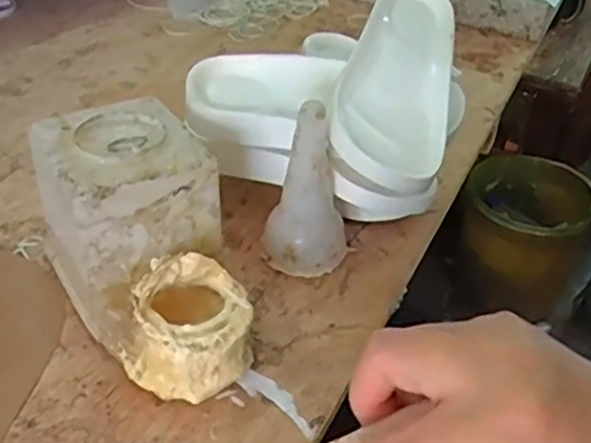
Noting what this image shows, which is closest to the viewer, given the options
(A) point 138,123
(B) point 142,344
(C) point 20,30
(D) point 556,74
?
(B) point 142,344

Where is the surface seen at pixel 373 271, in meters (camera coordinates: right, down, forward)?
(0.065, 0.042, 0.570)

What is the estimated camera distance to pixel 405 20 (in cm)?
60.8

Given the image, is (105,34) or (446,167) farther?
(105,34)

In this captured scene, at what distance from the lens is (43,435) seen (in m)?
0.435

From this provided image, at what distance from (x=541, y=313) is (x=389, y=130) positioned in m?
1.105

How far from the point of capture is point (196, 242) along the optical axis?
0.502 m

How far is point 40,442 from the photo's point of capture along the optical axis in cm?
43.1

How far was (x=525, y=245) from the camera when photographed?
1.373 metres

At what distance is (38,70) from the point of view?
2.696 ft

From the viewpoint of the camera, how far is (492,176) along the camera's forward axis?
153.5cm

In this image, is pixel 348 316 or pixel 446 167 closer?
pixel 348 316

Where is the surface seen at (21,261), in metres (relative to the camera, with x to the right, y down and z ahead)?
(-0.218, 0.032, 0.556)

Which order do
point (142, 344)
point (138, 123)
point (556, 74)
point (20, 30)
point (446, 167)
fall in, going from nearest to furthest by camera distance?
point (142, 344) < point (138, 123) < point (446, 167) < point (20, 30) < point (556, 74)

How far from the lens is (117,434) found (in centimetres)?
43.8

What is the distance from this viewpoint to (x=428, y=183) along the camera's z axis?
1.674 feet

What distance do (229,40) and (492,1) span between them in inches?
15.20

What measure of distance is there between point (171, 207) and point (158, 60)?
0.441m

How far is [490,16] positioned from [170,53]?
0.463 m

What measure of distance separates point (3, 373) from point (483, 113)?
582mm

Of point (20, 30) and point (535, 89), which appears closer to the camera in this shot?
point (20, 30)

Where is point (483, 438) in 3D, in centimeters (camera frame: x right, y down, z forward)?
(6.5, 7.6, 23.5)

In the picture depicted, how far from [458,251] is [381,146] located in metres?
1.056
